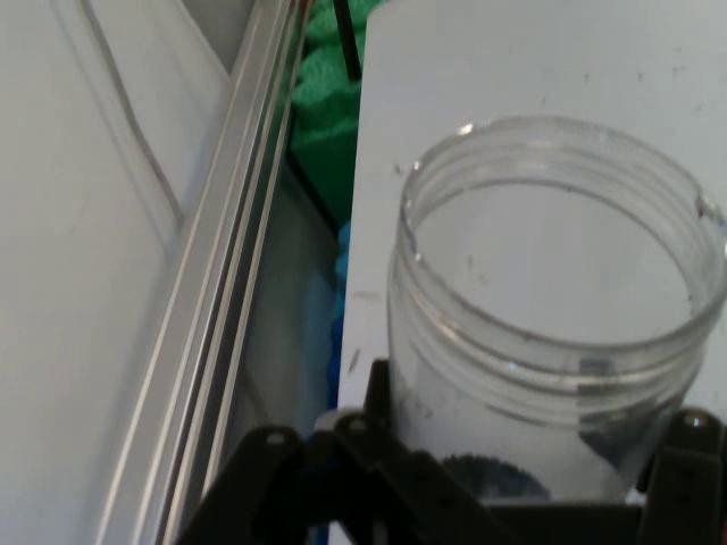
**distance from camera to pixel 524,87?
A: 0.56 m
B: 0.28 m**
A

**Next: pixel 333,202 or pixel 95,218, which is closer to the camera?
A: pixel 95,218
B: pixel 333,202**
A

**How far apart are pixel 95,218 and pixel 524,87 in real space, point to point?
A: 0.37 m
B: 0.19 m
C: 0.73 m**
A

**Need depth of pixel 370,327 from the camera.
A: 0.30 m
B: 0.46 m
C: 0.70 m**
B

